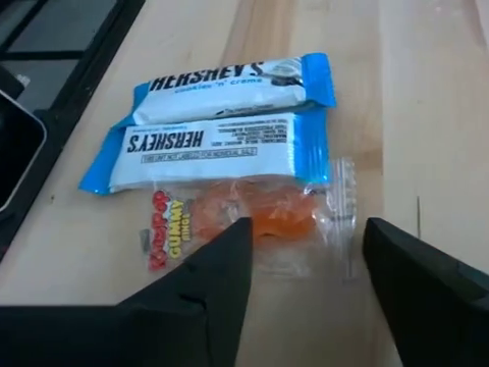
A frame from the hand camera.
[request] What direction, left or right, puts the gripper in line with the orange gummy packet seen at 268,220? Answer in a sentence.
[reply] Relative to the gripper, the orange gummy packet seen at 268,220 is on the left.
